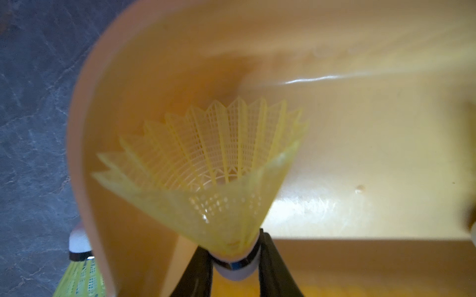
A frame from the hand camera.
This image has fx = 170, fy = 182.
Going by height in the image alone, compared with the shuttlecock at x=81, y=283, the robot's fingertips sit higher.
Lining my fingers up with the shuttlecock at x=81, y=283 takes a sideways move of 10.7 centimeters left.
